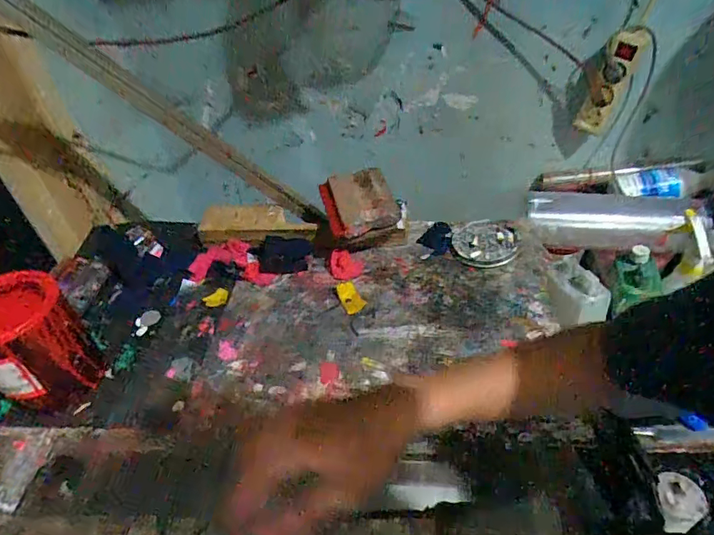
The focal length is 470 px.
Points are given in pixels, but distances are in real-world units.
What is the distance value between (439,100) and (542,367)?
0.672m

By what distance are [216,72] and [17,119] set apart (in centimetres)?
30.8

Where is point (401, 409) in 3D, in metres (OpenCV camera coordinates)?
(0.038, 0.122, 0.402)

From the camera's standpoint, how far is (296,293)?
67.7cm

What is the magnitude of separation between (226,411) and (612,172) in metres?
0.914

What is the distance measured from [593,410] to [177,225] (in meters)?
0.659

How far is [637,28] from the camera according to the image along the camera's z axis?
2.604ft

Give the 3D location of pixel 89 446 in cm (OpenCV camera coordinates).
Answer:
(-30.0, 20.1, 52.4)

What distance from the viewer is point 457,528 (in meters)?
0.392

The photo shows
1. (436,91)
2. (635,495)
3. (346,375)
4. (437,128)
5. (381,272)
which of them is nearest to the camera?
(635,495)

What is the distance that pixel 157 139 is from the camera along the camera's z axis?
0.938m

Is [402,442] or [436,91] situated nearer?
[402,442]

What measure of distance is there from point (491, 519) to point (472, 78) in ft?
2.333

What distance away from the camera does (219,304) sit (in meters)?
0.675

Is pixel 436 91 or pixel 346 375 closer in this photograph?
pixel 346 375

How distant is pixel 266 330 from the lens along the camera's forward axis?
62.7 cm

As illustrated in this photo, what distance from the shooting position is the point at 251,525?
40.8 cm

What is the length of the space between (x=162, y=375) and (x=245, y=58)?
1.529 feet

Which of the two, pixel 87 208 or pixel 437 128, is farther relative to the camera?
pixel 437 128

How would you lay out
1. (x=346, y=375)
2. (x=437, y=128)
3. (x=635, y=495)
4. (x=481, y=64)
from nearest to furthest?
(x=635, y=495), (x=346, y=375), (x=481, y=64), (x=437, y=128)

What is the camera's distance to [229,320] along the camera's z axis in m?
0.643

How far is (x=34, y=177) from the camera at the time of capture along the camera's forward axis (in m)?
0.759

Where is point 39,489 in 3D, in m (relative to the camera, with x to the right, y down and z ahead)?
(-0.328, 0.230, 0.483)
